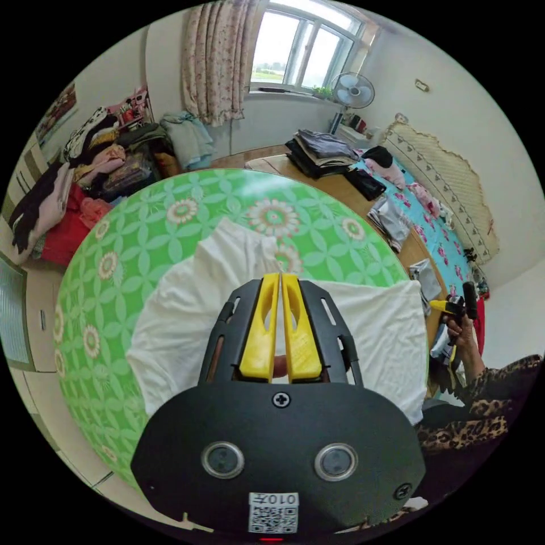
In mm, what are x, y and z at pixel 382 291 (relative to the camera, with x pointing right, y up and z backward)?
(208, -25, -269)

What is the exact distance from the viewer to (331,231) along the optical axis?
0.303 meters

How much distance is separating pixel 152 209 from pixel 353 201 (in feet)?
2.793

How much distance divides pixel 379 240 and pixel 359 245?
0.072 metres

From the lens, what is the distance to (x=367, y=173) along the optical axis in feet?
2.697

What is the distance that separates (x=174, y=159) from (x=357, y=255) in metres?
1.133

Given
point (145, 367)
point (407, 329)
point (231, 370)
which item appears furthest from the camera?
point (407, 329)

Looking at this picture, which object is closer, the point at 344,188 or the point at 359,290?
the point at 359,290

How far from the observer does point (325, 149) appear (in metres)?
0.614

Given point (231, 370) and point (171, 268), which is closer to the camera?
point (231, 370)

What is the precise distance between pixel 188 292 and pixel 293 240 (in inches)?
7.74

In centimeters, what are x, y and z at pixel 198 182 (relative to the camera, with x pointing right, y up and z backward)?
(-17.0, 21.4, -29.8)

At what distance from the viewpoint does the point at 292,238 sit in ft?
0.930

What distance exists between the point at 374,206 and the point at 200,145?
3.533 ft

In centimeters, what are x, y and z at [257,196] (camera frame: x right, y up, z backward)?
(-3.6, 16.9, -30.5)

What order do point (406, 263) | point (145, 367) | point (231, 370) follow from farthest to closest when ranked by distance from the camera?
point (406, 263), point (145, 367), point (231, 370)

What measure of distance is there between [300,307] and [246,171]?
364 millimetres

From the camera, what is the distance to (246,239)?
0.263m

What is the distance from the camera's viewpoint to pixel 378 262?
0.979 feet

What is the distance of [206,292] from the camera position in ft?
0.753

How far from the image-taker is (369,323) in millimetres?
243

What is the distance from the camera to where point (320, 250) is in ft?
0.928

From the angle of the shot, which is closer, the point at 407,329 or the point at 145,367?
the point at 145,367
